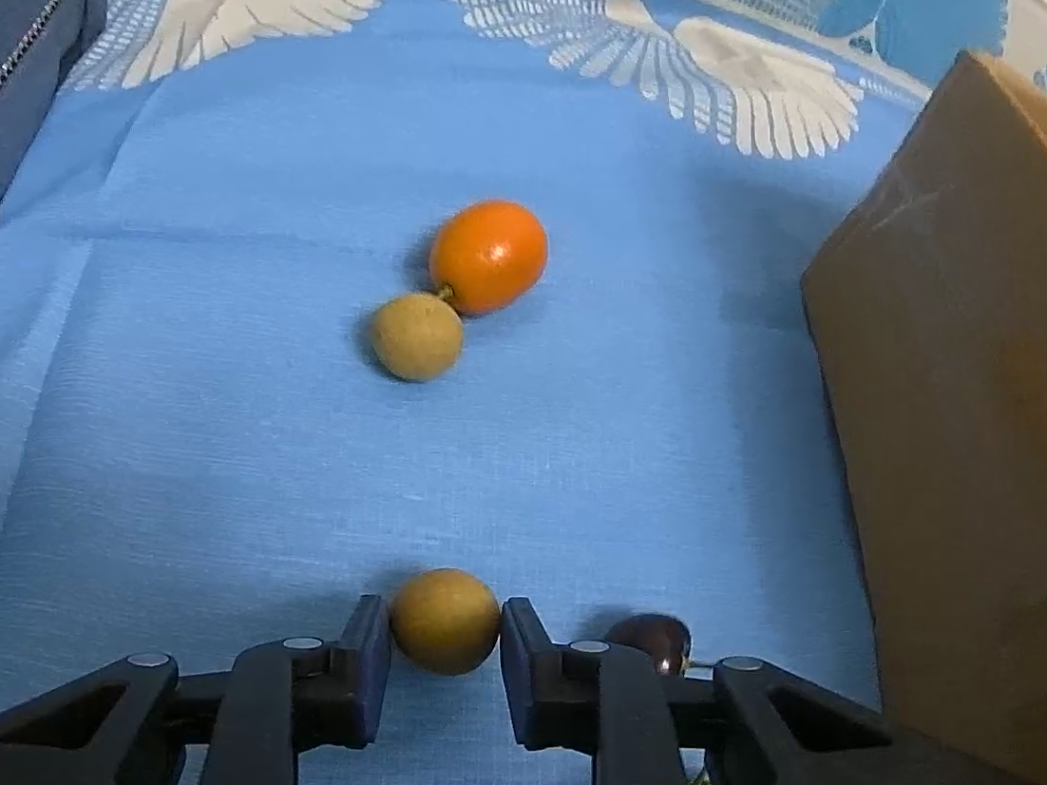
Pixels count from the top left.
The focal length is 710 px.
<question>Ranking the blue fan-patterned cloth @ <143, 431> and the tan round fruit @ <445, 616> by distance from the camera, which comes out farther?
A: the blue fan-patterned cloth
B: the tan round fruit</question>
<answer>A</answer>
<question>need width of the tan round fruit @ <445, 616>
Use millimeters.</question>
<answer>23 millimetres</answer>
